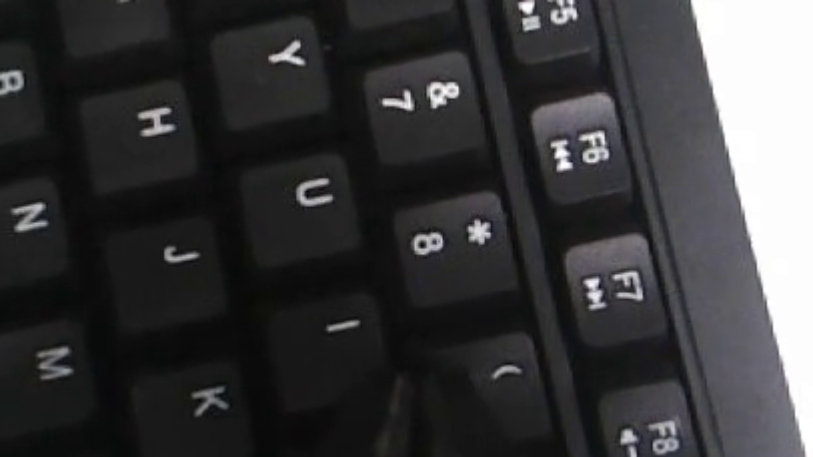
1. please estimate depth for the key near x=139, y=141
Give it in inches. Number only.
5
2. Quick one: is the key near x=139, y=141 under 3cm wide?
Yes
